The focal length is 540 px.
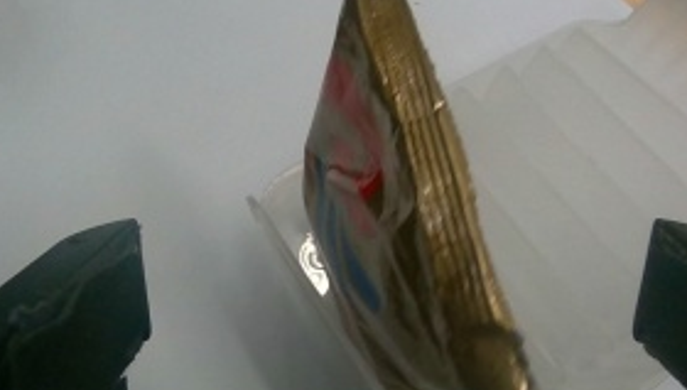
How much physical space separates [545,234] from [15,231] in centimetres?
27.6

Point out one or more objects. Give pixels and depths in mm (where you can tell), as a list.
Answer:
- clear plastic container [644, 131]
- gold-edged snack pouch [401, 197]: 91 mm

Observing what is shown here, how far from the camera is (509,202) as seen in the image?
0.973ft

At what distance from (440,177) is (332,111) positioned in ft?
0.142

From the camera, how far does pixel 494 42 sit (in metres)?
0.352

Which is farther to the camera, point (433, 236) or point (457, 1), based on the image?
point (457, 1)

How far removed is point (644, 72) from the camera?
0.292 meters

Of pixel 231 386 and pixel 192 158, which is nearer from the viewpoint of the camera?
pixel 231 386

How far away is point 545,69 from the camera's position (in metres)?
0.327

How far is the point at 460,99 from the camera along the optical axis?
12.87 inches

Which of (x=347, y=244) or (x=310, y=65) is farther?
(x=310, y=65)

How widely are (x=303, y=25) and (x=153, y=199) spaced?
14.8 centimetres

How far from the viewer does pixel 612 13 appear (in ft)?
1.227

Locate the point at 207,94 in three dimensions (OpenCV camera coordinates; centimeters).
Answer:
(-8.0, -5.9, 31.5)

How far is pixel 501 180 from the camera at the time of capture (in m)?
0.303

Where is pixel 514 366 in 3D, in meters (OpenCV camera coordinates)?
(0.024, 0.024, 0.074)

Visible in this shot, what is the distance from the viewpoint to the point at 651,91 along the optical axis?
293mm

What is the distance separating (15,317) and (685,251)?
92 mm
